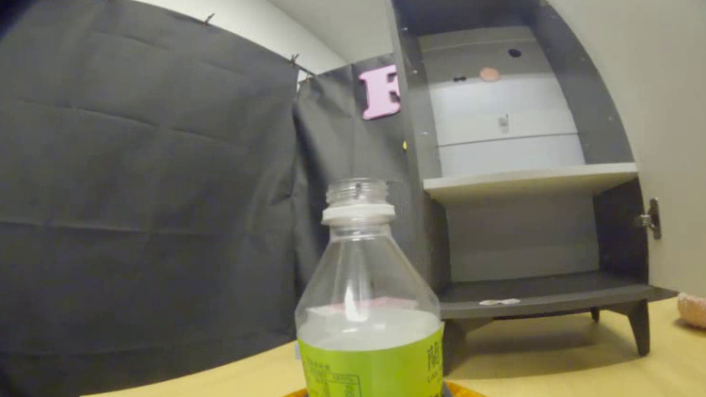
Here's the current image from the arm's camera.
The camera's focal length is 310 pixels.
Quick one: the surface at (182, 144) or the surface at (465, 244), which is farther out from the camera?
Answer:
surface at (182, 144)
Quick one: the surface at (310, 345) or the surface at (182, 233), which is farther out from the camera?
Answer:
surface at (182, 233)
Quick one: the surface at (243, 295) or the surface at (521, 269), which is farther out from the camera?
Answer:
surface at (243, 295)
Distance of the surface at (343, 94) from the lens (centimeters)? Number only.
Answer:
144.2
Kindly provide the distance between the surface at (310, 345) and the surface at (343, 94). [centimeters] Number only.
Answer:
149.6
